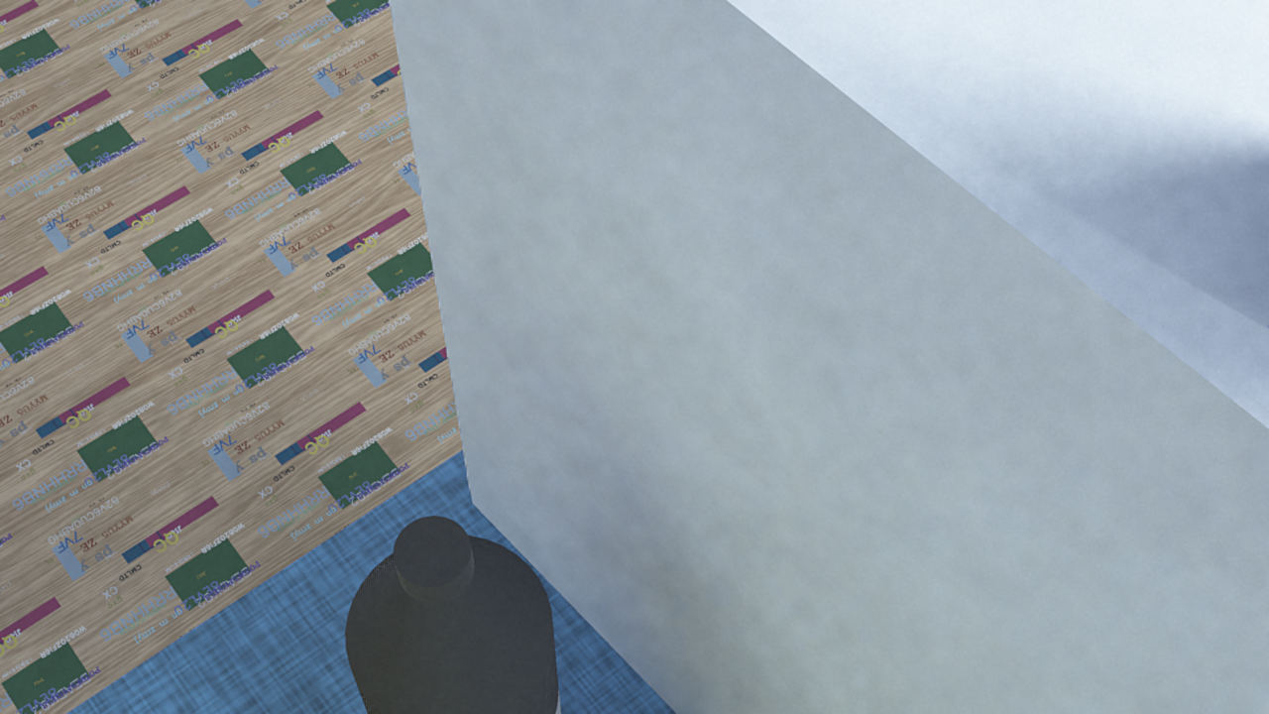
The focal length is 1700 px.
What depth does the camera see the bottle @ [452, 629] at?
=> 67.3cm
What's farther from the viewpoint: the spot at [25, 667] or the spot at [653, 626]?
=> The spot at [25, 667]
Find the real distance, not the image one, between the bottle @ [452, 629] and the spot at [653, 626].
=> 22.1cm
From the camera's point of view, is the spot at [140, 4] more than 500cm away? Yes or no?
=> No
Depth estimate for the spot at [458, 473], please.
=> 102.0cm
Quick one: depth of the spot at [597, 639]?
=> 96.7cm
